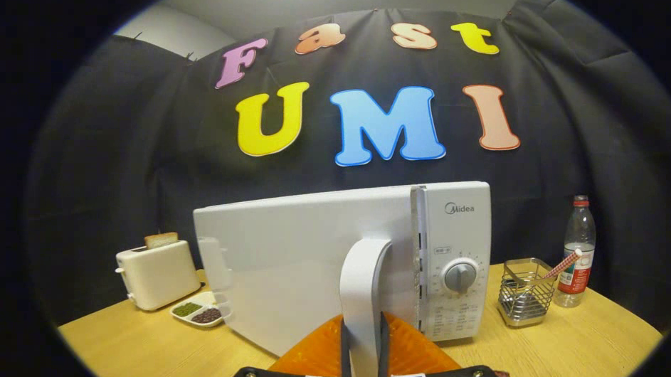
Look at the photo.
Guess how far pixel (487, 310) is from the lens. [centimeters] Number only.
25.9

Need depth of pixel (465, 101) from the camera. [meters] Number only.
0.628

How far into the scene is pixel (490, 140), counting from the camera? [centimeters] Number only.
59.4

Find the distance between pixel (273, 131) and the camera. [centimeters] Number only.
77.2

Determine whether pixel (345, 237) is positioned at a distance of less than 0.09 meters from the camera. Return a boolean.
false

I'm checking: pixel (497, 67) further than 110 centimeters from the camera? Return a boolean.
false

